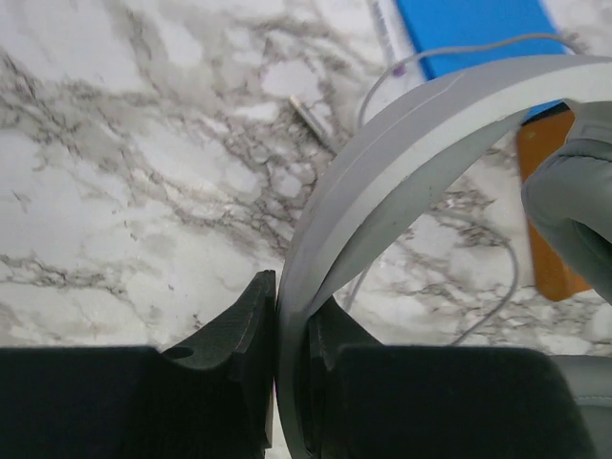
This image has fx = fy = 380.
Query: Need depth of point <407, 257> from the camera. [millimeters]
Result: Around 383 millimeters.
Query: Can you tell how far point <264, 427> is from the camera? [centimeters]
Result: About 9.8 centimeters from the camera.
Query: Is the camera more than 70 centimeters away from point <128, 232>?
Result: no
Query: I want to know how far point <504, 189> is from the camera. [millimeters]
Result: 410 millimeters from the camera.
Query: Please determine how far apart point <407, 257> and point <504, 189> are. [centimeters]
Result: My estimate is 13.8 centimeters.
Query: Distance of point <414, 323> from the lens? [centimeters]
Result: Close to 38.6 centimeters.
